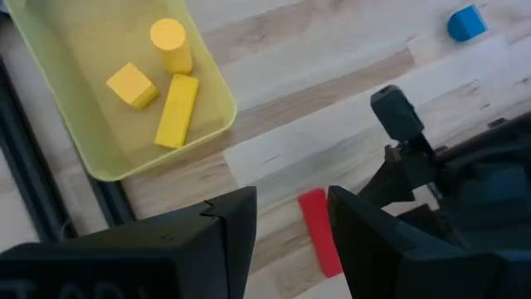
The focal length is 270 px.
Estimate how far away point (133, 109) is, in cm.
27.9
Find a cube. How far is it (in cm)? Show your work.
Location: (131, 85)
Edges: (121, 98), (144, 76)
Size in pixels = sqrt((144 - 121)^2 + (98 - 76)^2) = 32 px
True size ≈ 2.9 cm
Depth = focal length * true size / size in pixels = 270 * 2.9 / 32 = 24.5 cm
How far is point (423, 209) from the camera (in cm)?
22.5
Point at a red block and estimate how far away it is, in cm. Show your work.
Location: (312, 199)
Edges: (310, 191), (329, 277)
Size in pixels = sqrt((329 - 310)^2 + (277 - 191)^2) = 88 px
True size ≈ 9.7 cm
Depth = focal length * true size / size in pixels = 270 * 9.7 / 88 = 29.8 cm
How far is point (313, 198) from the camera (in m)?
0.302
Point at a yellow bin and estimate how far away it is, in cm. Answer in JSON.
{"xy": [85, 36], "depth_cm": 27.7}
